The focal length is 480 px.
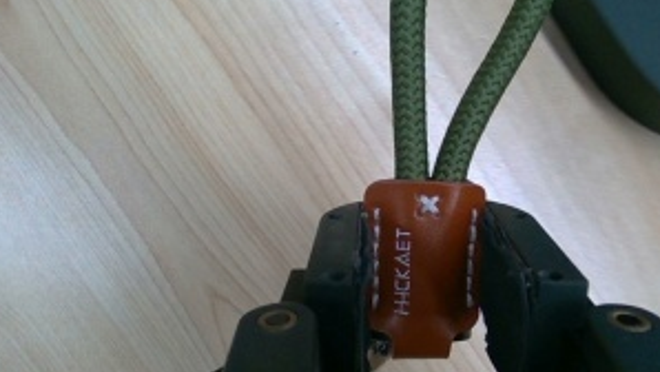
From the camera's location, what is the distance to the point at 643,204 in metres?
0.20

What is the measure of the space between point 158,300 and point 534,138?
0.17 metres

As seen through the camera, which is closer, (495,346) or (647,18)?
(495,346)

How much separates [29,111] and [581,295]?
0.21 m

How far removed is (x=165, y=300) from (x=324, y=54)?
0.12 meters

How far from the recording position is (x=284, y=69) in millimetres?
204

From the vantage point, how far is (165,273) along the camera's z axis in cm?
20.3

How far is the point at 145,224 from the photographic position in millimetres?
204

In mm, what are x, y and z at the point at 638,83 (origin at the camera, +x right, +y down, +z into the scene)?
(118, -40, 174)

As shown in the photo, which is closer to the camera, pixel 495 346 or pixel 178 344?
pixel 495 346

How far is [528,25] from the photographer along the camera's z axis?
0.312 ft

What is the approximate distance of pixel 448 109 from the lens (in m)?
0.20

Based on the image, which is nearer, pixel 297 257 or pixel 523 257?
pixel 523 257

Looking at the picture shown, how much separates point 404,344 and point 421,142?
4.3 centimetres

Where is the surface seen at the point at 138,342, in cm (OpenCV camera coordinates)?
(-7.8, 6.4, 20.3)

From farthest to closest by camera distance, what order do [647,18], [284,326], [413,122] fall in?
[647,18], [413,122], [284,326]

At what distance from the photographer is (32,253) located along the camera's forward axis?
206 millimetres

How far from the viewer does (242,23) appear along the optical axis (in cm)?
20.5

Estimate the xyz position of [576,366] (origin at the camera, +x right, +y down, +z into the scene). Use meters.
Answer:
(0.039, 0.028, 0.071)

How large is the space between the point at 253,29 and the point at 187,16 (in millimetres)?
27

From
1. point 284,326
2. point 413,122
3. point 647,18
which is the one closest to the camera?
point 284,326

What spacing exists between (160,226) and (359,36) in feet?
0.37

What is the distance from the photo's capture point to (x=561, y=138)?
198mm
